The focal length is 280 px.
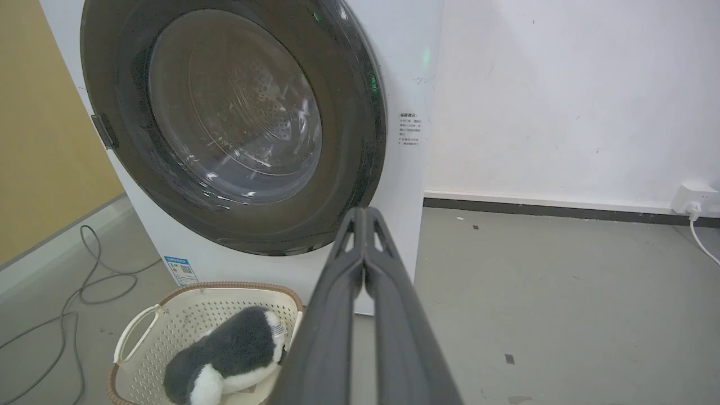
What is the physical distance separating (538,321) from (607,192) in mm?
573

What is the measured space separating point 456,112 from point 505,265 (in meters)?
0.484

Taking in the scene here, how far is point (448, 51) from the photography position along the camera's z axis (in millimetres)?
776

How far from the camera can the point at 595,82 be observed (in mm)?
741

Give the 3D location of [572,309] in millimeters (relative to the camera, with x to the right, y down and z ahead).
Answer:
(532, 270, 662)

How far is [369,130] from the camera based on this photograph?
1.166ft

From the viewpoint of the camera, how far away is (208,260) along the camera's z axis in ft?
2.111

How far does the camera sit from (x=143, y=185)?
51.0cm

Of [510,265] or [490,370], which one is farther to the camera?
[510,265]

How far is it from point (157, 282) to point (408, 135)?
0.852m

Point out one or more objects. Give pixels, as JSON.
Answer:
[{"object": "white wall socket", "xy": [693, 197]}]

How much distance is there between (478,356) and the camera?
0.581 meters

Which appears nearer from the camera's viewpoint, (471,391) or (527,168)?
(471,391)

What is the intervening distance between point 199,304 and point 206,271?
0.319 feet

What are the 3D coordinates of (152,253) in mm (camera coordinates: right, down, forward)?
(-689, 181, 910)

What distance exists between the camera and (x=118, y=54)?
0.394 meters

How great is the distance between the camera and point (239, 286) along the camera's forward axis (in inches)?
22.76

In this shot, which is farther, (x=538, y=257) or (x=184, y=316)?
(x=538, y=257)
